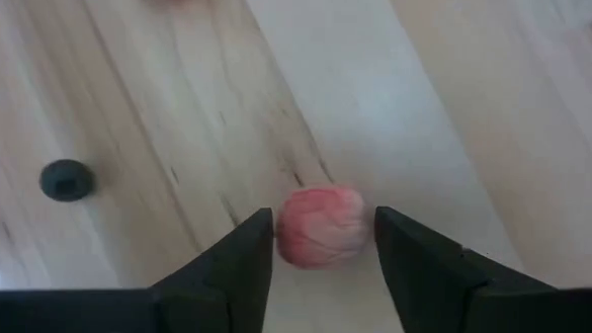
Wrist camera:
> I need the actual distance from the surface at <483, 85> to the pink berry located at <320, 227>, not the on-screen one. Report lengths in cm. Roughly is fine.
roughly 7 cm
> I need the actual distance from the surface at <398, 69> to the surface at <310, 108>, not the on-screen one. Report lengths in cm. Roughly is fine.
roughly 3 cm
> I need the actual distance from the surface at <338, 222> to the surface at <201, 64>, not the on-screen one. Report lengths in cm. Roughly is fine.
roughly 7 cm
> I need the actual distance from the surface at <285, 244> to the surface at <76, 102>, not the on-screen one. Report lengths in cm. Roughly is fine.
roughly 10 cm
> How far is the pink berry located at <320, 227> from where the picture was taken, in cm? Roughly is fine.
roughly 9 cm
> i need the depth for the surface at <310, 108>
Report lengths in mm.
roughly 115 mm
